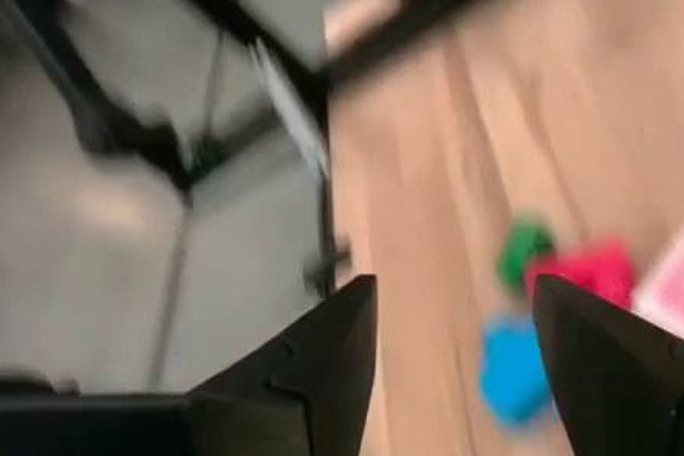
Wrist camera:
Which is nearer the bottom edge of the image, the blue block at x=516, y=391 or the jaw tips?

The blue block at x=516, y=391.

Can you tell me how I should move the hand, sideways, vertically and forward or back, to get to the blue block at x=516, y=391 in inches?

Right 2.2 in, down 5.9 in and forward 5.7 in.

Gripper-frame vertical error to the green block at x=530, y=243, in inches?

Down 3.3 in.

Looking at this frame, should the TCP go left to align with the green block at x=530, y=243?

No.

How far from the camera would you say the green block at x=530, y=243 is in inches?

13.2 in.

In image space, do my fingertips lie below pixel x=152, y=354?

No.

